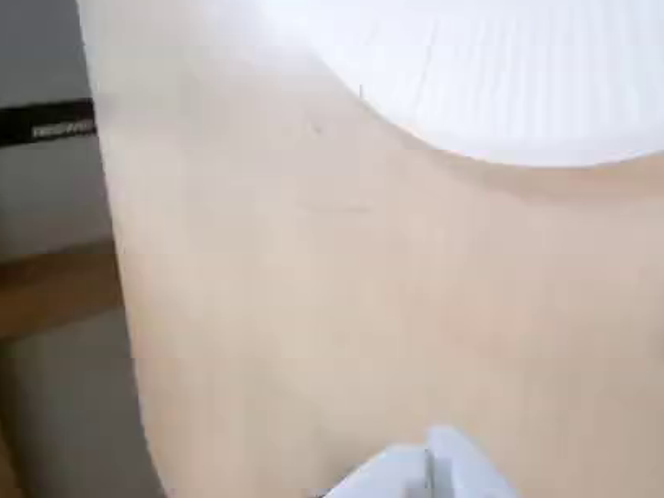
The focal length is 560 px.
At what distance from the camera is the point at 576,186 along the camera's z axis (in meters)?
0.132

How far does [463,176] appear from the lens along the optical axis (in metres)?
0.154

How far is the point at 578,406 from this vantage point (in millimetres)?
145

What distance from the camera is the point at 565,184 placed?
134mm
